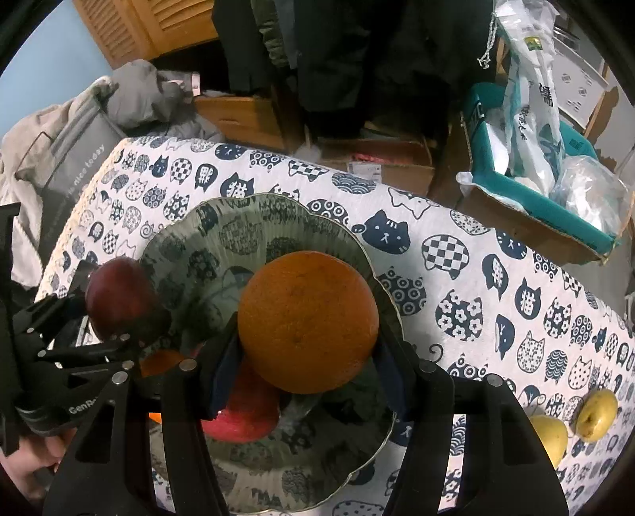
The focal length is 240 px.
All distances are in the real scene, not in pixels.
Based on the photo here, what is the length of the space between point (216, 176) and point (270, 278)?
19.6 centimetres

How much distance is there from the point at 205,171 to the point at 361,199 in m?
0.176

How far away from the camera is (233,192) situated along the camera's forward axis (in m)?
0.239

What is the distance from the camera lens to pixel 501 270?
15.6 centimetres

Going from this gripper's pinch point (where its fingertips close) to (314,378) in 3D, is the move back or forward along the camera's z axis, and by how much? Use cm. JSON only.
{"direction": "back", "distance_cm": 4.1}

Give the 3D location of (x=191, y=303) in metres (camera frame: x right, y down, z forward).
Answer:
(-0.113, 0.045, 0.220)

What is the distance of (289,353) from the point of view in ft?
0.285

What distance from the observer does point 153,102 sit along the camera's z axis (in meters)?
0.468

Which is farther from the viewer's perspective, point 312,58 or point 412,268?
point 312,58

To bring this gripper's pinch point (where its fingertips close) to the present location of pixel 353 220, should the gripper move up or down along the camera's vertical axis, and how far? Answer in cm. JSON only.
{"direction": "up", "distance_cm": 6.6}

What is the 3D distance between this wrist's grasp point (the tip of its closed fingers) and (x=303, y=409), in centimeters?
8.6

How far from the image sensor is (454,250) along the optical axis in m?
0.168

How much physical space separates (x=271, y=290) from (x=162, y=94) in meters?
0.711

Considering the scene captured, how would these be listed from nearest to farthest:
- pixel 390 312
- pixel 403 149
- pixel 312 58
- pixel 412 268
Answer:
pixel 390 312 < pixel 412 268 < pixel 312 58 < pixel 403 149

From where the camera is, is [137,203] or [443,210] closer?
[443,210]

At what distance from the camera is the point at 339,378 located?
0.090 metres

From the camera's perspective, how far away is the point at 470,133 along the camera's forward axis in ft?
0.936

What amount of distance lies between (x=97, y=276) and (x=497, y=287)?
0.299 m

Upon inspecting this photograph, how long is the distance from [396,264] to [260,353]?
126mm

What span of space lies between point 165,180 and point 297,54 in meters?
0.272

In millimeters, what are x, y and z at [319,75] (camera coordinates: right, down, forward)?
(19, -274, 297)

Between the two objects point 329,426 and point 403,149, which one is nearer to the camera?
point 329,426

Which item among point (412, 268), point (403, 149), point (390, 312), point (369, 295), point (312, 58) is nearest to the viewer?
point (369, 295)

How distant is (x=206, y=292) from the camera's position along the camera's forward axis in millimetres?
221

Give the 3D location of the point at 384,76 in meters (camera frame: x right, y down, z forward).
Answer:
(0.140, -0.325, 0.338)

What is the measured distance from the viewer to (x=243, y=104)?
0.582 metres

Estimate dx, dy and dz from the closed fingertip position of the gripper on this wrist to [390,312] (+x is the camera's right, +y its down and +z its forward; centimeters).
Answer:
(4.7, -0.5, 0.4)
